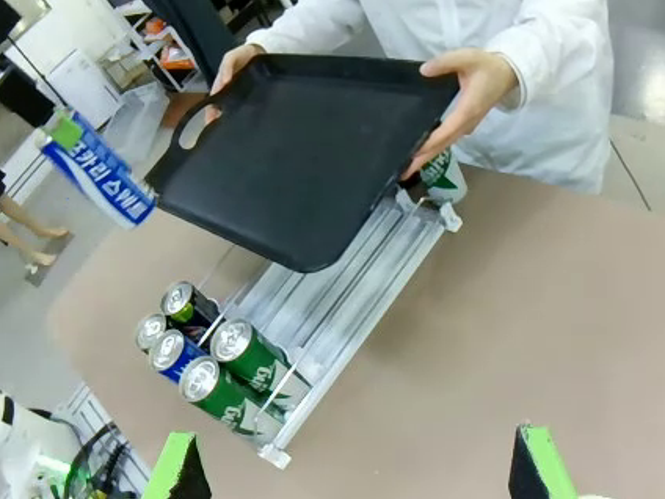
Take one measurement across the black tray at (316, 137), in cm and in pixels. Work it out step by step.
Physical span ≈ 26.1 cm
Edges: (228, 239), (353, 58)
Apparent span = √((353 - 228)² + (239 - 58)²) = 220 px
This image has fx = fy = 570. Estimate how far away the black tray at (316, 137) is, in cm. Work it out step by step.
Depth = focal length · physical span / apparent span = 570 · 26.1 / 220 = 67.6 cm
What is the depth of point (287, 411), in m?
0.653
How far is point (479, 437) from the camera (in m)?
0.556
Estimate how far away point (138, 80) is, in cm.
376.7
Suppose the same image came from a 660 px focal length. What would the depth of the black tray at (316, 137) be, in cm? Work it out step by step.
Depth = focal length · physical span / apparent span = 660 · 26.1 / 220 = 78.3 cm
